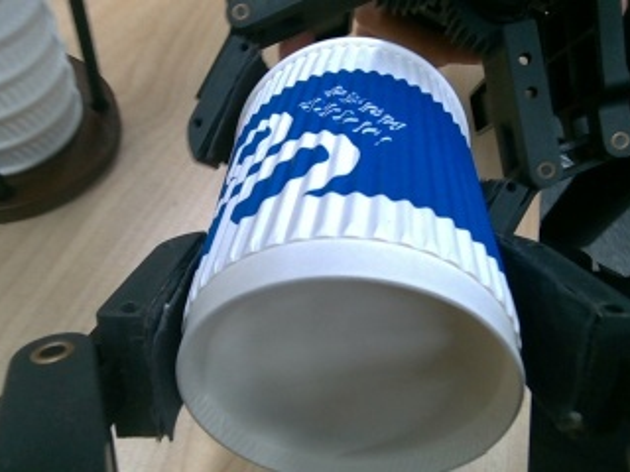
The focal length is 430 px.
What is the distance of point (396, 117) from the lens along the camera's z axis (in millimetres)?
80

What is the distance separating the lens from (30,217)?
0.614ft

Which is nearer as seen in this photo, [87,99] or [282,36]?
[282,36]

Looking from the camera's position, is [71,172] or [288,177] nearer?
[288,177]

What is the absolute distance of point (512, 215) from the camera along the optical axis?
0.128m

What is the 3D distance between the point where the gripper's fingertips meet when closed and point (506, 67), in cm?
7.6

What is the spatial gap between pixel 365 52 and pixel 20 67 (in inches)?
5.34

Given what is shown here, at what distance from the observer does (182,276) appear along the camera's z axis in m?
0.078

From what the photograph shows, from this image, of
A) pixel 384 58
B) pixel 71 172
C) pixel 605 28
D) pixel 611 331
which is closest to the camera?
pixel 611 331

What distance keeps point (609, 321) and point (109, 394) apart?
0.248ft

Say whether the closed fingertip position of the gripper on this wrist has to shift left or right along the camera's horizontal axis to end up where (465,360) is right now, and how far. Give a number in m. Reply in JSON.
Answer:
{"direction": "right", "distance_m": 0.017}

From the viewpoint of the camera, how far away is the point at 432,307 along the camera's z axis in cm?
6.0

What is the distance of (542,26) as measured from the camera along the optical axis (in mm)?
135

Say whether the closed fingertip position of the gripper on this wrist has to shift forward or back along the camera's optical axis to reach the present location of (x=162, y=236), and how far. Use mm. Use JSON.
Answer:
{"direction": "forward", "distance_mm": 84}

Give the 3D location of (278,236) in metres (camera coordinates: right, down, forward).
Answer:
(-0.005, 0.000, 0.061)

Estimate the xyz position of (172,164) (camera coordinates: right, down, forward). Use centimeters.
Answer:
(-7.4, -3.7, 22.0)

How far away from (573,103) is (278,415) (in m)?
0.122

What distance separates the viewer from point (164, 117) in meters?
0.235

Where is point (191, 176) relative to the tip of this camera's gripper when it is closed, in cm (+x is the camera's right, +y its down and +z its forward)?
(-7.0, -3.9, 10.5)

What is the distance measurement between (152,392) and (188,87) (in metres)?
0.221

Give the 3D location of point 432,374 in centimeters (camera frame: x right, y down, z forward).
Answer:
(1.8, 2.2, 6.8)

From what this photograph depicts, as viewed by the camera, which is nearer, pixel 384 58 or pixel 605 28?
pixel 384 58

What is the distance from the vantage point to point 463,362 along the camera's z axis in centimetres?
6.6

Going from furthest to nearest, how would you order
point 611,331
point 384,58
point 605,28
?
point 605,28, point 384,58, point 611,331

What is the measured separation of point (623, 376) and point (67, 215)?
20.7cm

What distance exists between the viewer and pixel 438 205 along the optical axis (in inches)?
2.62

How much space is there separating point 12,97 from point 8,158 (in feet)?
0.096
